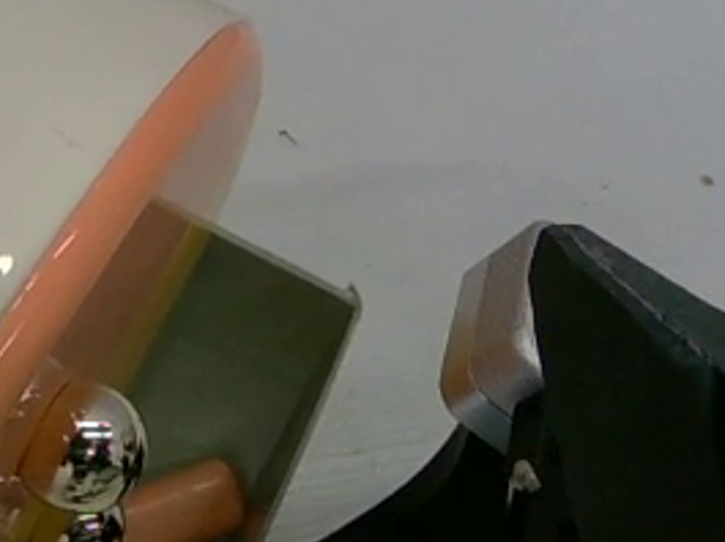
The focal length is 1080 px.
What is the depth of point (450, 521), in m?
0.264
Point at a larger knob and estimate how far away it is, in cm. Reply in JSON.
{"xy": [83, 458], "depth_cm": 18.2}
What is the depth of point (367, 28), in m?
0.508
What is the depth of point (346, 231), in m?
0.453
